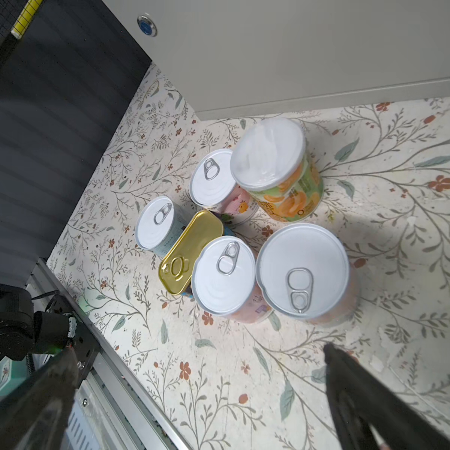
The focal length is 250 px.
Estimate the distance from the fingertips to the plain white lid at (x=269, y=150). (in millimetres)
195
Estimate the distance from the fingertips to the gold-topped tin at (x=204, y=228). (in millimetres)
215
